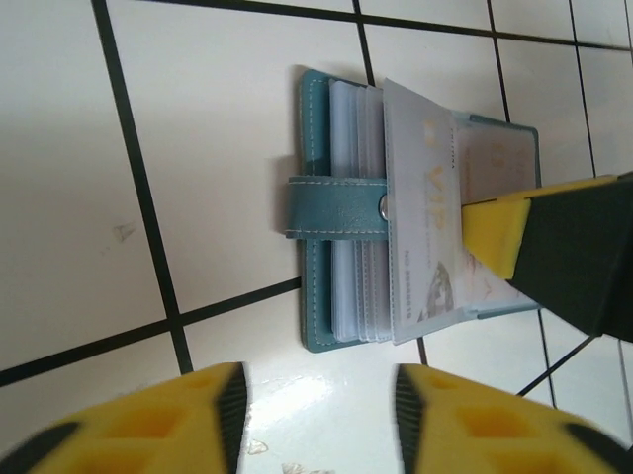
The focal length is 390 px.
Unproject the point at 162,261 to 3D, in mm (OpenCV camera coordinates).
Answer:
(-46, 7, 118)

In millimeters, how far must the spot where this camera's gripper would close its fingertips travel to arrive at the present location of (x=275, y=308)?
48

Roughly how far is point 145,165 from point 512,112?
0.204 meters

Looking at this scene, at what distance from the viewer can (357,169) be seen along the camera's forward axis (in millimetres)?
146

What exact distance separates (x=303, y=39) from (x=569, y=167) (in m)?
0.207

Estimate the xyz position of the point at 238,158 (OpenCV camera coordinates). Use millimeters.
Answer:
(-26, -27, 133)

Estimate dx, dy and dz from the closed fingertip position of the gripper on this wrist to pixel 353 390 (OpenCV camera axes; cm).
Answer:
(1.4, 2.6, 6.1)

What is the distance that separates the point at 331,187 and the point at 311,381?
7.2 centimetres

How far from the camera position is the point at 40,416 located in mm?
100

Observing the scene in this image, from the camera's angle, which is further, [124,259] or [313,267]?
[313,267]

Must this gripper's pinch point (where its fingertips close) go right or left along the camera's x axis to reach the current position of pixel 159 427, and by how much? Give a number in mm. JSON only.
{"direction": "left", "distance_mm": 30}

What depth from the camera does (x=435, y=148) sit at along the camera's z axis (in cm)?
16.6

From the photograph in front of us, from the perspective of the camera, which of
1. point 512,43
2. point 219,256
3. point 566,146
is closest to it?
point 219,256

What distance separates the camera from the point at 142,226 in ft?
0.379

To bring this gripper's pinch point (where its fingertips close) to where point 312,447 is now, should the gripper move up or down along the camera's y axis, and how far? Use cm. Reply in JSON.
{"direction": "down", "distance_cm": 4.3}

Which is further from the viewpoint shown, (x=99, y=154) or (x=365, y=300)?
(x=365, y=300)

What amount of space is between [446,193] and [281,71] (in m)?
0.085

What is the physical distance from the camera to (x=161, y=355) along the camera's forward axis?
0.383ft

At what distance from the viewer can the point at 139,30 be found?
0.117 meters

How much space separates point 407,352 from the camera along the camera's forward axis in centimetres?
17.1

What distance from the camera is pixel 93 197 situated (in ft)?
0.357

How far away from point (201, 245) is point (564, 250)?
0.130m

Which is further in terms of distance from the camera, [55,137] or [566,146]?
[566,146]

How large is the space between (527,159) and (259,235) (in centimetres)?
16.8

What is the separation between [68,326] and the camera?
0.104 metres

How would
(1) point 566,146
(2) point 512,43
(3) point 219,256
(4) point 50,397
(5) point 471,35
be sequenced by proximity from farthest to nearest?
(1) point 566,146, (2) point 512,43, (5) point 471,35, (3) point 219,256, (4) point 50,397

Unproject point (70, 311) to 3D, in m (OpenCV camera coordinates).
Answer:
(-0.066, 0.020, 0.105)
